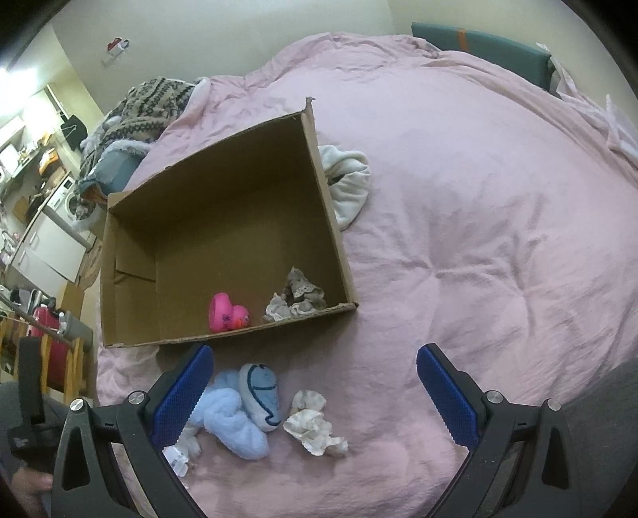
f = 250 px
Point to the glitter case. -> I can't find the glitter case in this picture.
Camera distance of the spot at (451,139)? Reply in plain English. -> In camera coordinates, the spot at (451,139) has a depth of 334 millimetres.
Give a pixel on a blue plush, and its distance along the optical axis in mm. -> (239,419), 154 millimetres
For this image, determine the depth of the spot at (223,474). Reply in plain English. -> In camera coordinates, the spot at (223,474) has a depth of 173 millimetres.
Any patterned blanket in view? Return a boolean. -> true
